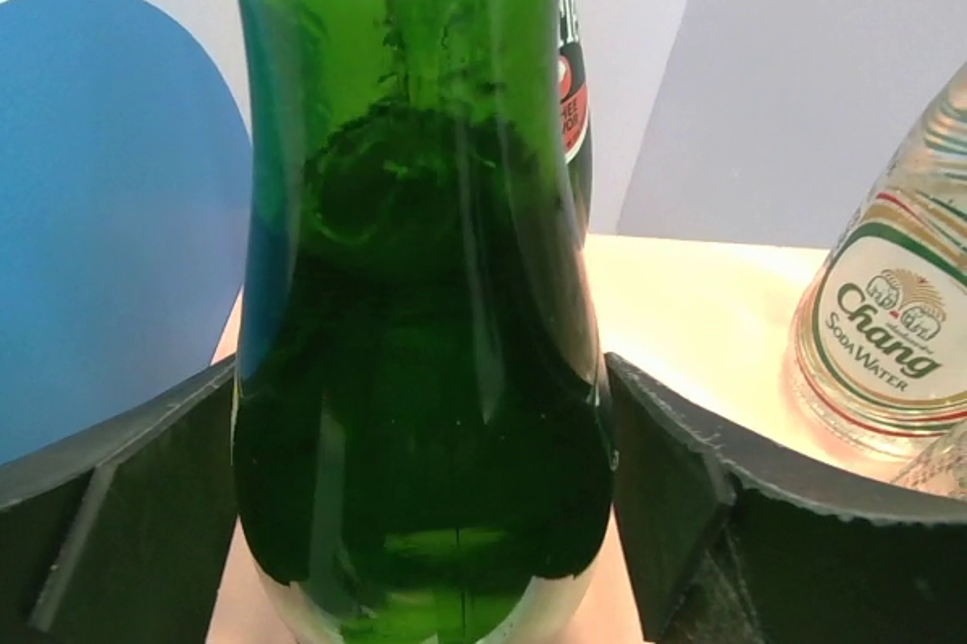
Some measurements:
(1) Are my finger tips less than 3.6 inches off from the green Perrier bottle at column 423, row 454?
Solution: Yes.
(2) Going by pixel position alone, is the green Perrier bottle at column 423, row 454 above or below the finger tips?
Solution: Below.
